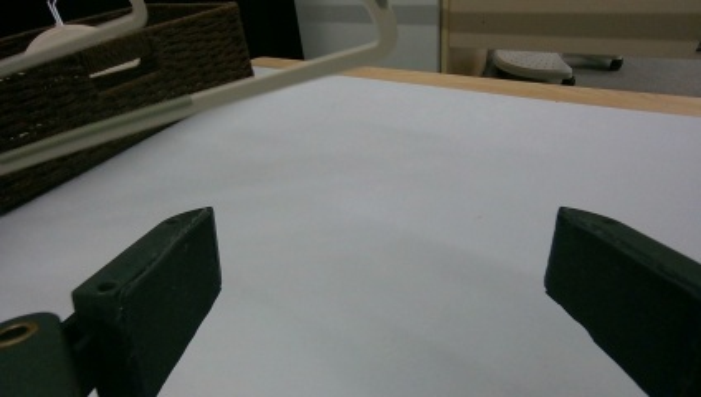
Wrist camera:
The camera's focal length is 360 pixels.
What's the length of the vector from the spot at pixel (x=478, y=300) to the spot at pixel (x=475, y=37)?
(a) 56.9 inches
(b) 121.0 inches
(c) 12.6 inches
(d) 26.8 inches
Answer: a
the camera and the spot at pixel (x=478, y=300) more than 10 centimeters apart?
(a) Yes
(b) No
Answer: a
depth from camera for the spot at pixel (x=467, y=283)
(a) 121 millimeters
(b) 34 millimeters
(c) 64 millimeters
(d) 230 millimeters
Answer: d
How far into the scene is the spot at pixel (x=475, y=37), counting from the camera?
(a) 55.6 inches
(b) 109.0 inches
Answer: a
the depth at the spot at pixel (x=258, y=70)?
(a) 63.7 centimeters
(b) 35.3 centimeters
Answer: a
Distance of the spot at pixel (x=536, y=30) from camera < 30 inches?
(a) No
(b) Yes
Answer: a
